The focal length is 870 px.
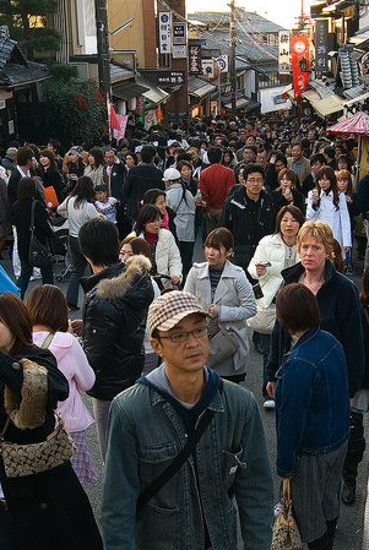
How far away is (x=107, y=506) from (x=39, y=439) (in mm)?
559

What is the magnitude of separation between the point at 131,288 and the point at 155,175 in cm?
675

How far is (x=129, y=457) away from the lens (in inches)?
119

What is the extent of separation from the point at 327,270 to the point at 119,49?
41.3 m

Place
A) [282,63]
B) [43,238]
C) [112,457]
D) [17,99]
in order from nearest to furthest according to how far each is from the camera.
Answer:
[112,457], [43,238], [17,99], [282,63]

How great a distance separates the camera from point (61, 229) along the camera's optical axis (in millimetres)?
13411

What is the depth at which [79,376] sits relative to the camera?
486cm

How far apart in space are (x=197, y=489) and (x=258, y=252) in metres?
4.59

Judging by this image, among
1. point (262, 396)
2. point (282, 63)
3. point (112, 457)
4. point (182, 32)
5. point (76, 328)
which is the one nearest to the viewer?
point (112, 457)

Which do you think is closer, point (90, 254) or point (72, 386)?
point (72, 386)

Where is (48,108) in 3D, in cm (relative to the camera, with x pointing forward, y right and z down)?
(2538, -391, -478)

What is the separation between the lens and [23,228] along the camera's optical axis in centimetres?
1103

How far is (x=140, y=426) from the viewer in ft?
9.94

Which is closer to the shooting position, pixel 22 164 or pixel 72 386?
pixel 72 386

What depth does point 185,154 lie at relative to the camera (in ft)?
48.2

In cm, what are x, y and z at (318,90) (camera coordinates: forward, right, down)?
(3378, 518, -715)

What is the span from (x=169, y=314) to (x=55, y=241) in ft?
30.7

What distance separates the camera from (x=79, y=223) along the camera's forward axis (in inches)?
409

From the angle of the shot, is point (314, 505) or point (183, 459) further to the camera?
point (314, 505)

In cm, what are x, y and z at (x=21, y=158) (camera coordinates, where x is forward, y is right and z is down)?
(1268, -234, -167)

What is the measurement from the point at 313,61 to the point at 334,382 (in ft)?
115

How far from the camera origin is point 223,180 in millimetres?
12968

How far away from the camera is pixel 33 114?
2551 centimetres
